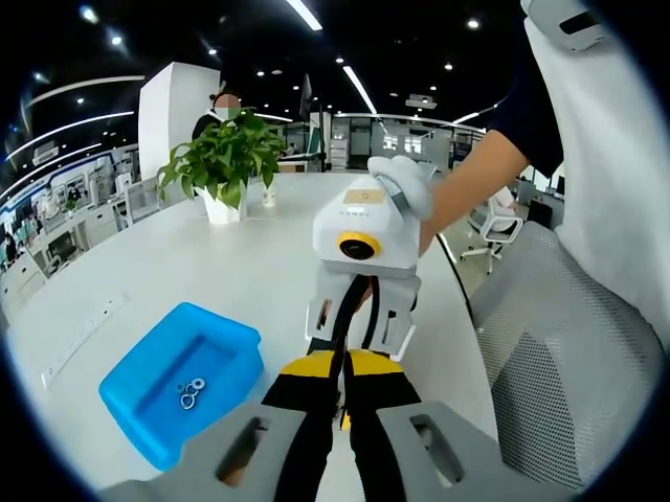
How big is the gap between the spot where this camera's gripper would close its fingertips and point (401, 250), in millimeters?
75

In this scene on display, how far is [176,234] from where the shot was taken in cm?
54.2

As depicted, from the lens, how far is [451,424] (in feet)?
0.14

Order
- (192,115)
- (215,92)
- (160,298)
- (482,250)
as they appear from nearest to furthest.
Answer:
(160,298) → (482,250) → (192,115) → (215,92)

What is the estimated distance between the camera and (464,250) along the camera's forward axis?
2.13 metres

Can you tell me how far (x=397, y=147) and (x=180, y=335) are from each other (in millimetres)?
5876

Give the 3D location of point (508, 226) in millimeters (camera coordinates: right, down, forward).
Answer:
(1451, -227, 1483)

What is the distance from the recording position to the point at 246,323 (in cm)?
26.5

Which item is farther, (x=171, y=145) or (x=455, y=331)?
(x=171, y=145)

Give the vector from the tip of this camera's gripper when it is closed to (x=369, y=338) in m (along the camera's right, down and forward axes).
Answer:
(0.018, 0.005, 0.038)

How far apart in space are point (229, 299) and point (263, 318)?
7.5 centimetres

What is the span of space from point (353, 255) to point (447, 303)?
0.764 ft

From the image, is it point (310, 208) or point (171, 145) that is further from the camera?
point (171, 145)

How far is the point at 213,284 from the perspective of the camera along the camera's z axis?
33.7cm

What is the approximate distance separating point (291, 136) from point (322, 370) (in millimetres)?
6068

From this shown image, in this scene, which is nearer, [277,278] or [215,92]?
[277,278]

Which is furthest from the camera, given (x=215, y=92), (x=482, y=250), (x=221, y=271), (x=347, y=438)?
(x=215, y=92)

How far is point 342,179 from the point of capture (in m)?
1.36

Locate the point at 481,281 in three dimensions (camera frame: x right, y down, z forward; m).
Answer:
(1.213, 0.249, 1.603)

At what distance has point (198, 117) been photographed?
225.2 centimetres

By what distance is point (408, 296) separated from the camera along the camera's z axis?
162 millimetres

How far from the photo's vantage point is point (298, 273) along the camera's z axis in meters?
0.38

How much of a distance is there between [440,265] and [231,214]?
22.87 inches

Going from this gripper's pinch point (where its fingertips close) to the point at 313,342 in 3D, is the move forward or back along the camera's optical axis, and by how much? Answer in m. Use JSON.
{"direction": "forward", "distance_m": 0.048}

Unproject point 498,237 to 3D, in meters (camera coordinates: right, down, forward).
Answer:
(1.372, -0.128, 1.540)

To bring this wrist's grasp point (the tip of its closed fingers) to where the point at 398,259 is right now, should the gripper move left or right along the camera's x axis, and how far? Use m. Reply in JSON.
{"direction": "right", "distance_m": 0.036}

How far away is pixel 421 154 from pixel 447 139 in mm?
904
